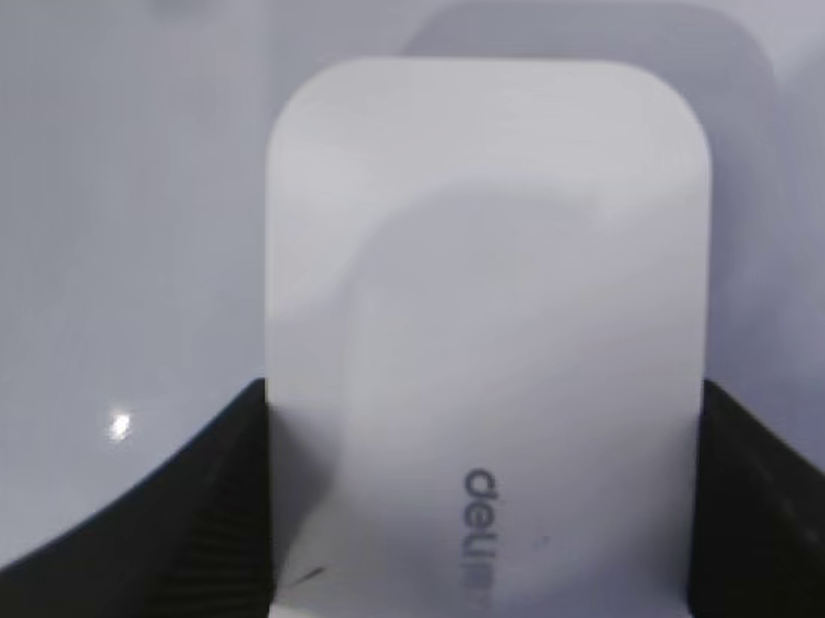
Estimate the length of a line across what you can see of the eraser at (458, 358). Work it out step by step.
Actual size: about 6.1 cm
Edges: (267, 356), (703, 361)
Apparent size = sqrt((703 - 267)^2 + (361 - 356)^2) = 436 px
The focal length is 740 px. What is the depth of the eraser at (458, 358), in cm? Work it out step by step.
Distance from the camera = focal length * actual size / apparent size = 740 * 6.1 / 436 = 10.4 cm
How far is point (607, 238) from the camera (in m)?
0.102
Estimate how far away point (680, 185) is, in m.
0.102
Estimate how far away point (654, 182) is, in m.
0.102
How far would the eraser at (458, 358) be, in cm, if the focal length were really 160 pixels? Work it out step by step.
Distance from the camera = focal length * actual size / apparent size = 160 * 6.1 / 436 = 2.2 cm
